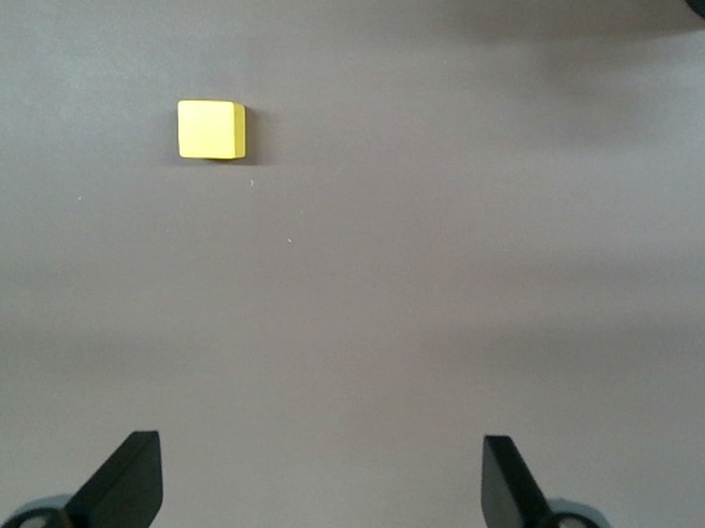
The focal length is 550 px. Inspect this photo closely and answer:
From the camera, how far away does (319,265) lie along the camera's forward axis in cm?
55.6

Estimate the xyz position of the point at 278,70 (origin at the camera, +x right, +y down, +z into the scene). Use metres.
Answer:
(-0.070, -0.184, 0.515)

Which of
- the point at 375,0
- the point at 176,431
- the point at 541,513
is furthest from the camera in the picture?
the point at 176,431

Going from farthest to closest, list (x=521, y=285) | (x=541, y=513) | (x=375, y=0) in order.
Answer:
(x=521, y=285) > (x=375, y=0) > (x=541, y=513)

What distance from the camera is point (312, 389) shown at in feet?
1.921

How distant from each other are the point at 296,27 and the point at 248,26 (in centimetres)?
4.5

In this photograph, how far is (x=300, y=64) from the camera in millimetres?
513

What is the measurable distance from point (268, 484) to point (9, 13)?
54.0 cm

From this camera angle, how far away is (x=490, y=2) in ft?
1.634

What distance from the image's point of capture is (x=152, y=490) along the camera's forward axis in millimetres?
150

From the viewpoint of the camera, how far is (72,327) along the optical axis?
57.5 cm

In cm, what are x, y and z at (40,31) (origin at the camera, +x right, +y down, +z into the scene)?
(-29.4, -21.9, 51.1)

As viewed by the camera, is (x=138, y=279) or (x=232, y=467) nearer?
(x=138, y=279)

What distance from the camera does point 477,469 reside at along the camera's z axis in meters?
0.603

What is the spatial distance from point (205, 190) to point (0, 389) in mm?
315

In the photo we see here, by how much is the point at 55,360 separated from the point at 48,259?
0.109 metres

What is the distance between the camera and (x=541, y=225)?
1.781ft

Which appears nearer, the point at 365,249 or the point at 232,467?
the point at 365,249

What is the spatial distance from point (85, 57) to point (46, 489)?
18.36 inches

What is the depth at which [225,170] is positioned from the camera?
537mm

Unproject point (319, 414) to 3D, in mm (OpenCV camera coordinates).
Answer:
(-35, 160, 591)

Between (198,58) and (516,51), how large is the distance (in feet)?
0.983

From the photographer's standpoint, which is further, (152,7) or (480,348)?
(480,348)
